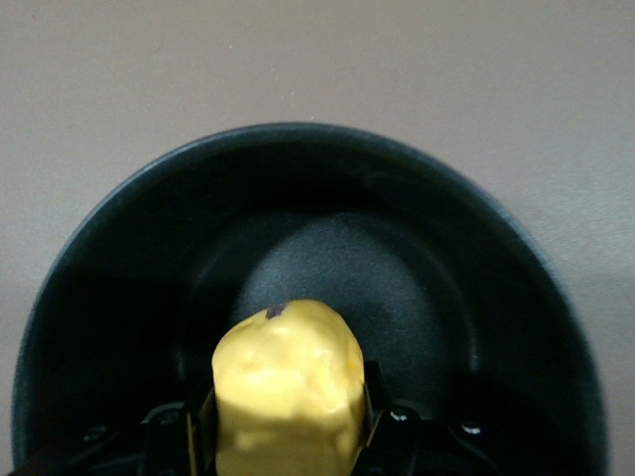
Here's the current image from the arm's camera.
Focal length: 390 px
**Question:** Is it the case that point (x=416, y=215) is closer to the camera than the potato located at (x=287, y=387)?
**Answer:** no

